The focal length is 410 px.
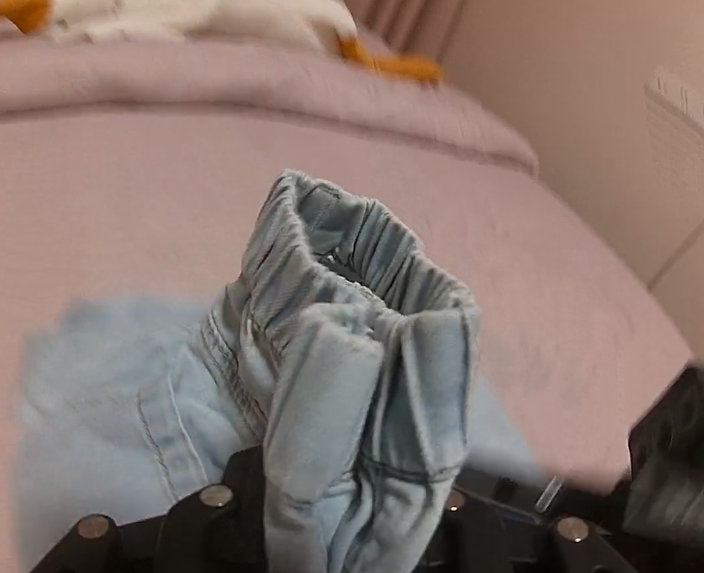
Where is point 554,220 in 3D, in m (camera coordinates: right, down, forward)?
(0.365, -0.123, 0.670)

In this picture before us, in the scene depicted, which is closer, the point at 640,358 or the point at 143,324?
the point at 143,324

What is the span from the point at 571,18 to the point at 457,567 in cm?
143.2

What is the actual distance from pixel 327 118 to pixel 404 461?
0.55 m

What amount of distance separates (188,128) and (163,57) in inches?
4.61

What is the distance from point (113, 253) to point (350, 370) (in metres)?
0.26

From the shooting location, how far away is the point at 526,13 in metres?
1.06

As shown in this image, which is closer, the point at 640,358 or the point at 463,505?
the point at 463,505

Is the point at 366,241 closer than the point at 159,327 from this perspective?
Yes

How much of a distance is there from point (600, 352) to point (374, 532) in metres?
0.44

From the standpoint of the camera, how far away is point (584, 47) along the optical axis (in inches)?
36.82

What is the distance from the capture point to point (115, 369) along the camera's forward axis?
0.615 feet

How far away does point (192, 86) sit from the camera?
436 millimetres

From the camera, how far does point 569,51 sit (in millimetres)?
979

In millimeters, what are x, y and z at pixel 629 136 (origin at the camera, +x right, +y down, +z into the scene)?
(761, -425, 878)

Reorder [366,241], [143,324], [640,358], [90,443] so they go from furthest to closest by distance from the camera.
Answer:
[640,358], [143,324], [90,443], [366,241]

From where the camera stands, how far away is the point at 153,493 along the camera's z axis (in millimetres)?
148

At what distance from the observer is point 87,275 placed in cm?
23.5

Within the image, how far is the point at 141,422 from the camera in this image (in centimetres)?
17.0

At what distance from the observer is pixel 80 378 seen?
0.581 ft

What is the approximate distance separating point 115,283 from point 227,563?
0.23 m

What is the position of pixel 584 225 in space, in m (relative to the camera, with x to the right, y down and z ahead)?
(0.486, -0.134, 0.754)

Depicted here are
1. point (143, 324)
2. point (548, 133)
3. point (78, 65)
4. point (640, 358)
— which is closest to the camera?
point (143, 324)
